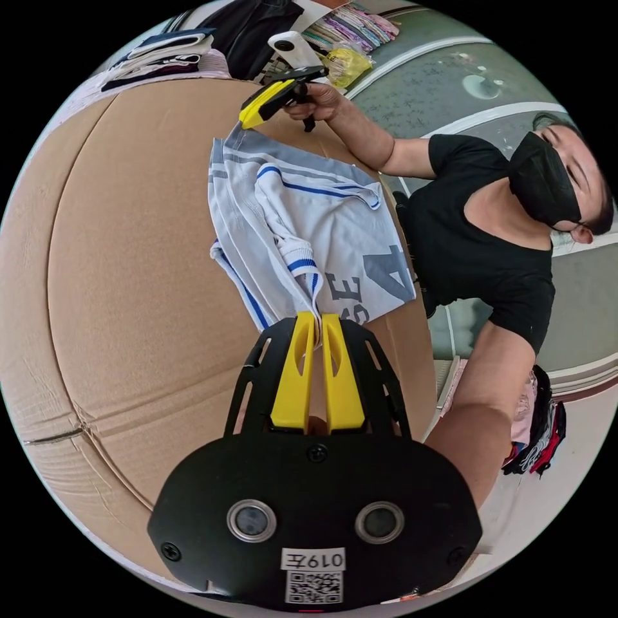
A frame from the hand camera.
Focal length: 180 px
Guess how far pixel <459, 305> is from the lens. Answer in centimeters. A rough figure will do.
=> 139 centimeters.
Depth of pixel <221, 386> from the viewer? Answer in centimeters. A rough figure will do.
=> 20 centimeters.
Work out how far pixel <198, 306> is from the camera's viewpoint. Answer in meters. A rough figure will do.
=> 0.20 meters.
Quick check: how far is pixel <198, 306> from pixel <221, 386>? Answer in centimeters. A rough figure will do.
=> 11 centimeters.
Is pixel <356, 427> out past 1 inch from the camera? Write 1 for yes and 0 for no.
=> 1
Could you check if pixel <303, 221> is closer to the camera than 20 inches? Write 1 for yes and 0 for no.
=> 1
